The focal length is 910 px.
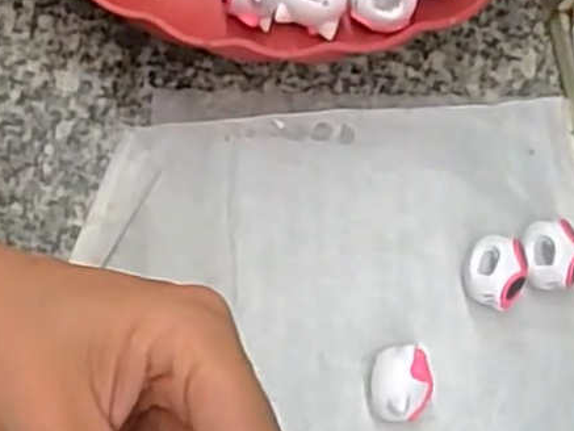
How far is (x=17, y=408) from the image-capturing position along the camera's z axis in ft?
0.62

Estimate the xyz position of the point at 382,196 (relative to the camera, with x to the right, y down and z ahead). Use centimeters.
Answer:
(3.6, -0.7, 35.3)

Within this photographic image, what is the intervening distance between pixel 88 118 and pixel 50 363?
0.596 ft

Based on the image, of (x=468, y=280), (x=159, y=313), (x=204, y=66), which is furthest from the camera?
(x=204, y=66)

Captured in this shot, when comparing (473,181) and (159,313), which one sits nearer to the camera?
(159,313)

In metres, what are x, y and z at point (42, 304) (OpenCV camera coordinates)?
(-0.054, 0.019, 0.197)

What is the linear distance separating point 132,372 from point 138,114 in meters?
0.18

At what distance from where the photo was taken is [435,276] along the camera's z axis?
0.34m

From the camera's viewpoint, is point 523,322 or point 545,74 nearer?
point 523,322

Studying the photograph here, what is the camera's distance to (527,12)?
38.6 centimetres

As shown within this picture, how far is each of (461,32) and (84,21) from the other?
0.15 meters

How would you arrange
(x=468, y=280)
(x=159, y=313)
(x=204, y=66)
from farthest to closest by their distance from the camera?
(x=204, y=66)
(x=468, y=280)
(x=159, y=313)

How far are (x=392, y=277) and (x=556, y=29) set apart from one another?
0.12 metres

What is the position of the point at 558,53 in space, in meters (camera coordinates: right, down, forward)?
(0.109, -0.065, 0.379)

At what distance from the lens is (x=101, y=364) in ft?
0.63

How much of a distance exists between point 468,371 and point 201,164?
0.12 metres

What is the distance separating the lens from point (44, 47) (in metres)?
0.37

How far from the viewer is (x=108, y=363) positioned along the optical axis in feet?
0.63

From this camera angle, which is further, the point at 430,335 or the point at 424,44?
the point at 424,44

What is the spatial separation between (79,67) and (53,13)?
26 mm

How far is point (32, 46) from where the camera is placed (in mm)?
365

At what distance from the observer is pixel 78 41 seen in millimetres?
368

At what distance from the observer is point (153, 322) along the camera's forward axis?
0.19 meters
